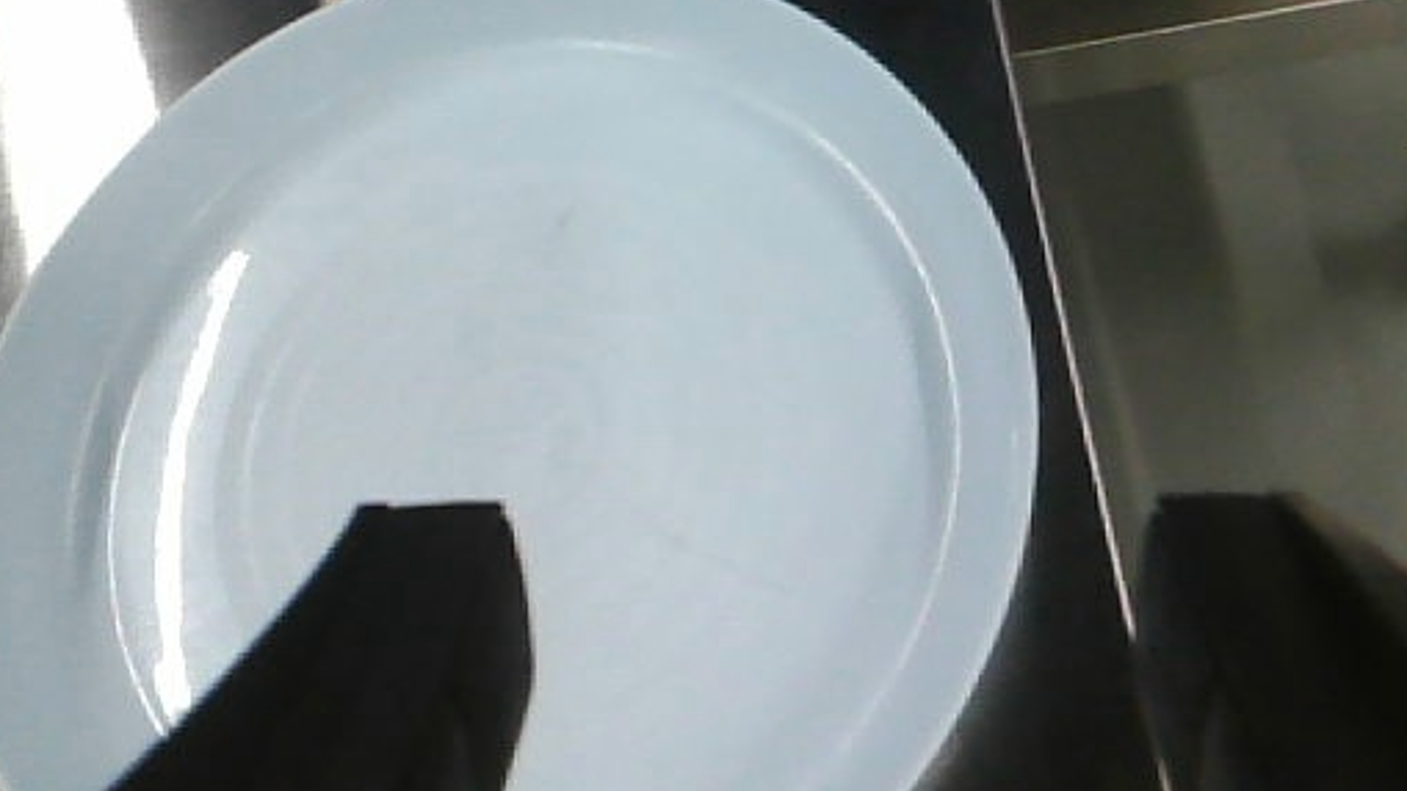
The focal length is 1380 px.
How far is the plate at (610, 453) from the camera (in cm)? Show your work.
Actual size ≈ 18.5 cm
Opposite edges: (10, 328), (1022, 539)
Size in pixels = √((1022 - 10)² + (539 - 328)²) = 1034 px
Distance from the camera = focal length · actual size / size in pixels = 1380 · 18.5 / 1034 = 24.7 cm
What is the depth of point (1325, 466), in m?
1.008
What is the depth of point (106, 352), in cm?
26.1
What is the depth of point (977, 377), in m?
0.235
